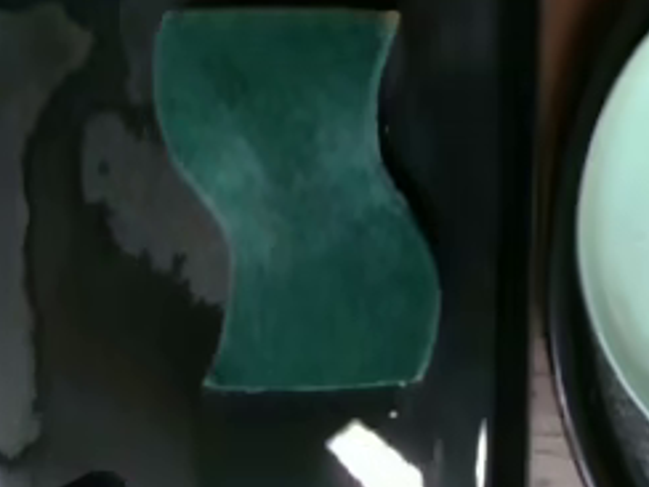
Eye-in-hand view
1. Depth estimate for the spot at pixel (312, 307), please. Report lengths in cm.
Looks like 26.8 cm.
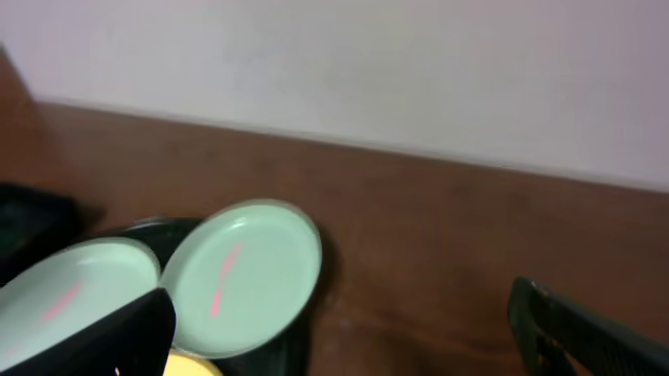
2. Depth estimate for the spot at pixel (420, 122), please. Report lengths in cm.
Looks like 56.8 cm.
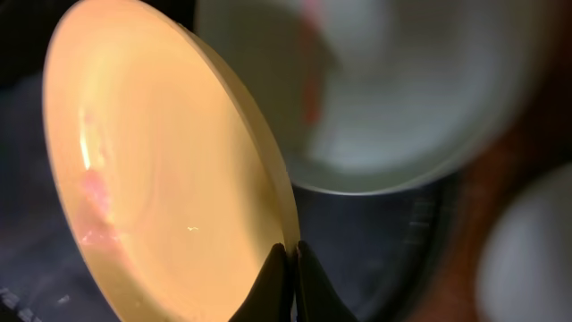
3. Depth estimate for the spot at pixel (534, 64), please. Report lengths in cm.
Looks like 19.9 cm.
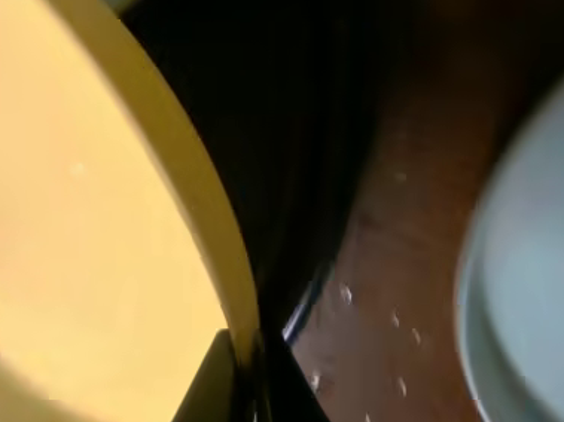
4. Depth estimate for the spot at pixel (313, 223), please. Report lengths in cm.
Looks like 15.2 cm.
